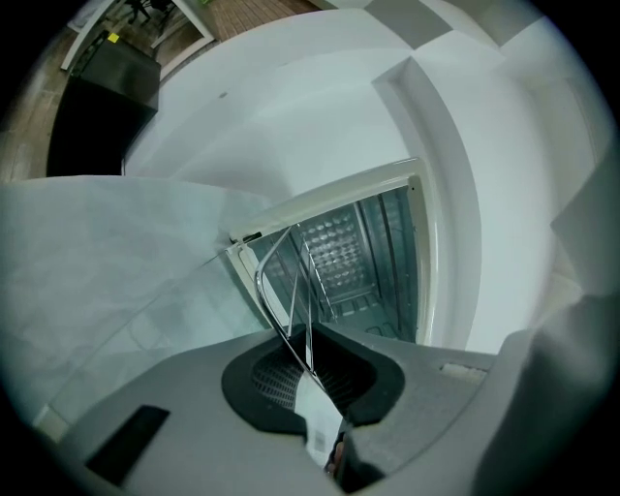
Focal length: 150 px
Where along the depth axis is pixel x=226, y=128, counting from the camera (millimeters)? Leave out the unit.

491

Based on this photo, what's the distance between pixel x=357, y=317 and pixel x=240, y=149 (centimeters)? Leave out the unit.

76

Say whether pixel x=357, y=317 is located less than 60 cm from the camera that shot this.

Yes

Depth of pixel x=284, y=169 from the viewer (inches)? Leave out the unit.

21

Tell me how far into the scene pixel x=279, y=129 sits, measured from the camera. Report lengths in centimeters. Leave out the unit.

49

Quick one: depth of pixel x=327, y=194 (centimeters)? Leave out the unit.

15

